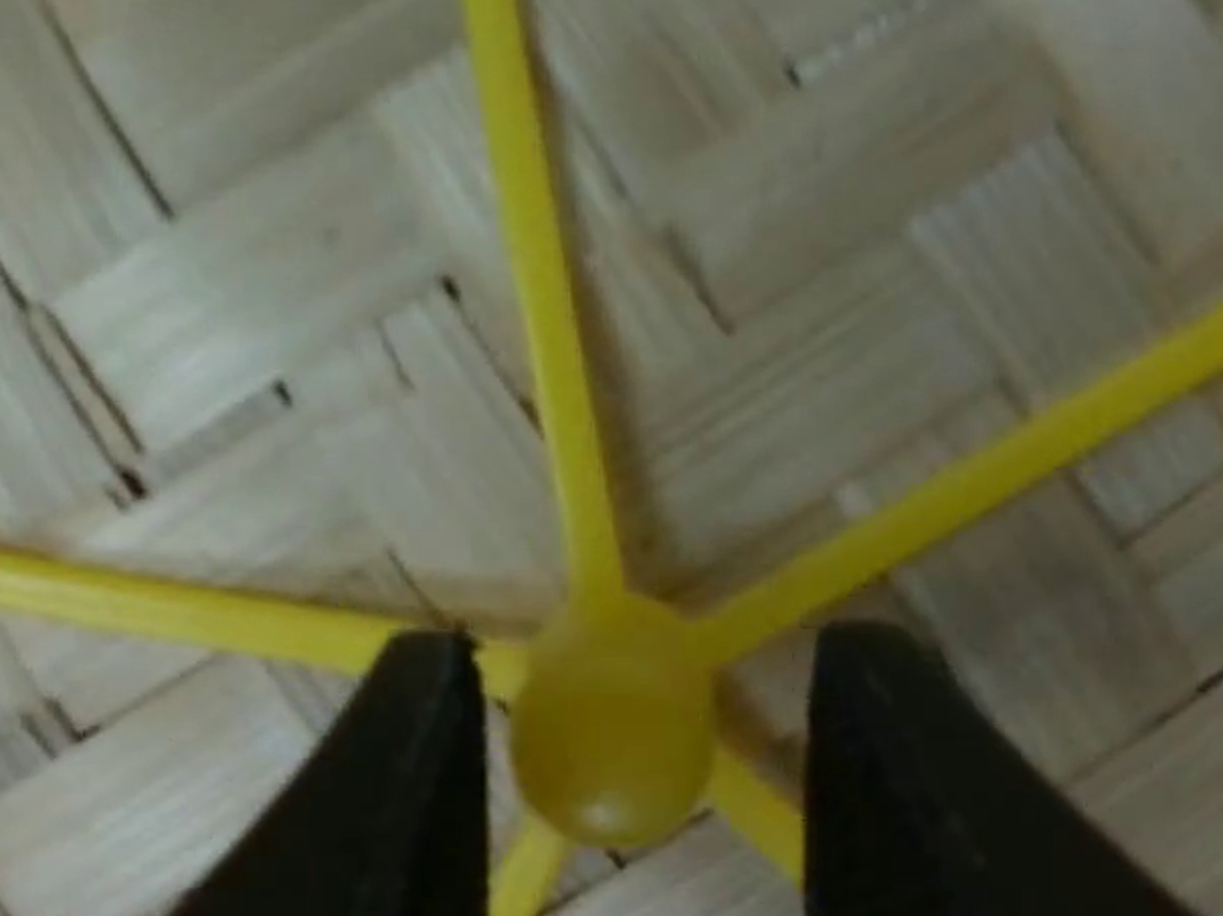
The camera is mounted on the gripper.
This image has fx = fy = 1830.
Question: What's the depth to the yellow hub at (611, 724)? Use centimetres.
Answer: The yellow hub at (611, 724) appears at a camera distance of 12.8 centimeters.

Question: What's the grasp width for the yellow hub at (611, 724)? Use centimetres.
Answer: The yellow hub at (611, 724) has a width of 1.4 centimeters.

